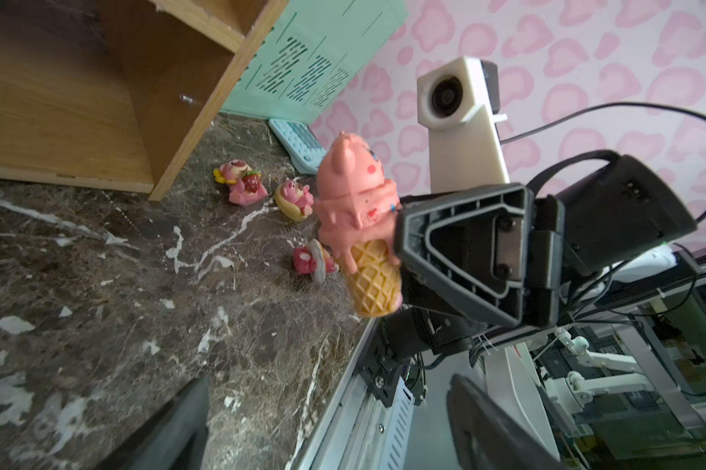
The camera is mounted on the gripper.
My fingers vs the ice-cream-cone toy at (356, 205): how far apart, left to right?
Best guess: 0.4 in right.
My fingers vs the plastic toy at (292, 195): how far apart, left to right?
Best guess: 2.2 in left.
Teleop check — nudging the hand 5.5 in forward, would it still be short of the plastic toy at (292, 195)? Write 1 for yes and 0 for no.
1
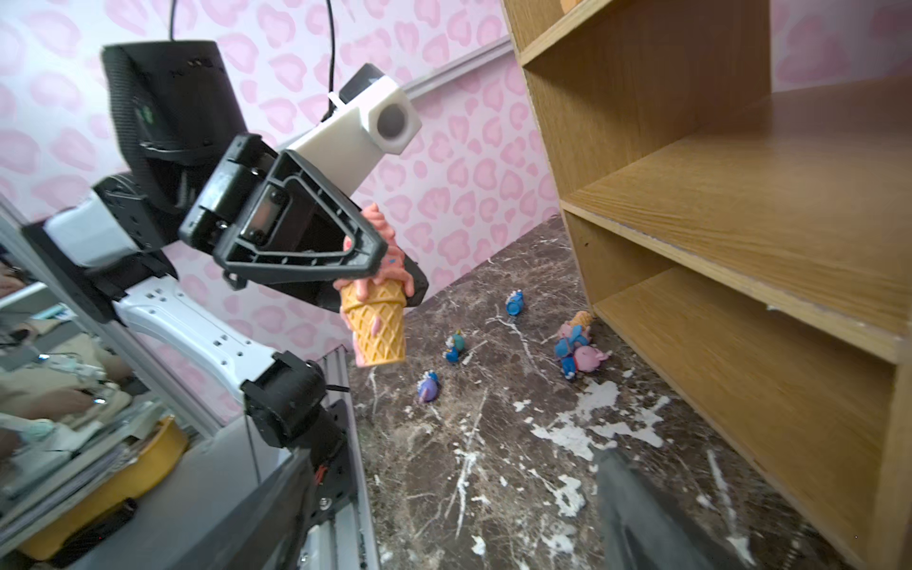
My fingers vs the ice-cream-cone toy at (375, 295): how far apart, left to right?
Best guess: 1.5 in left.
Teleop check — nudging the hand 2 in forward, would it still be short of the ice-cream-cone toy at (375, 295)? Write 1 for yes and 0 for no.
1
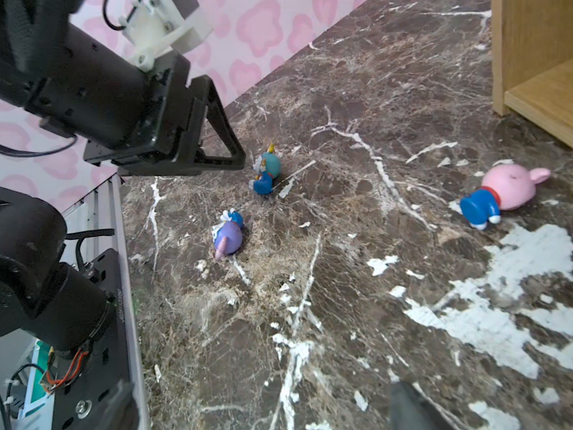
My fingers vs the pink-headed toy at (506, 190): how far apart, left to right?
Best guess: 6.1 in right.
Teleop check — nudging the hand 3 in forward, would it still be short of the pink-headed toy at (506, 190)? Write 1 for yes and 0 for no.
1
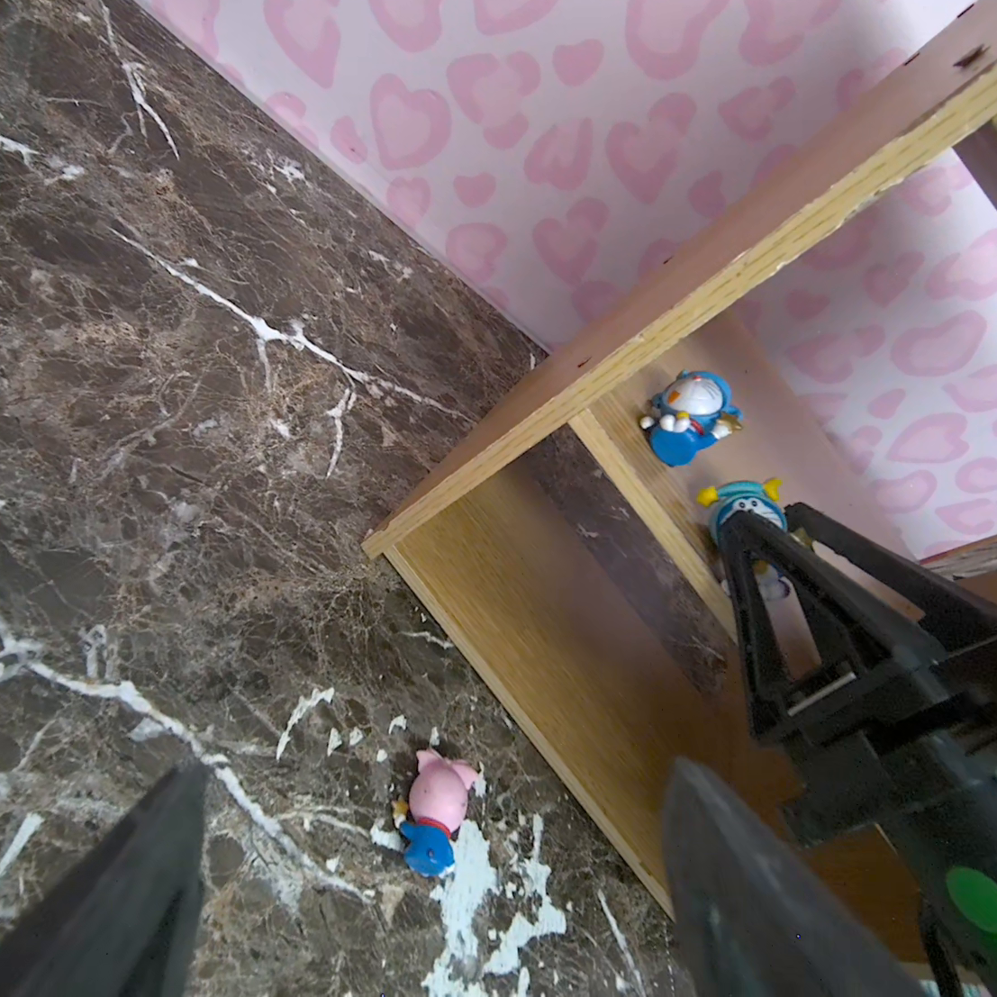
My fingers vs the pink-hooded figurine: how far apart, left to right?
Best guess: 0.1 in right.
Teleop check — nudging the hand 2.6 in forward, would it still be short of the pink-hooded figurine? Write 1 for yes and 0 for no.
1
